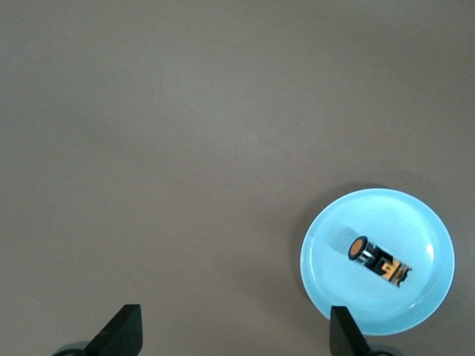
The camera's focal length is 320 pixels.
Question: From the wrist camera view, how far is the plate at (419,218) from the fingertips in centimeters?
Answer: 31.9 centimeters

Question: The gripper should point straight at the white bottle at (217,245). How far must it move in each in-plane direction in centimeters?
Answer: There isn't a white bottle in this view.

